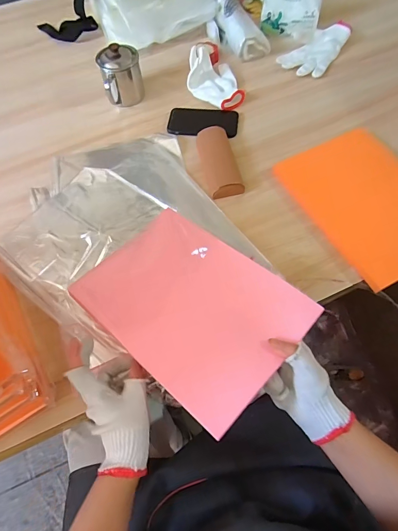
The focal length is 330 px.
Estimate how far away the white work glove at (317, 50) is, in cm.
85.0
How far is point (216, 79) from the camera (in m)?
0.761
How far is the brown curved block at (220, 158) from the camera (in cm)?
64.6
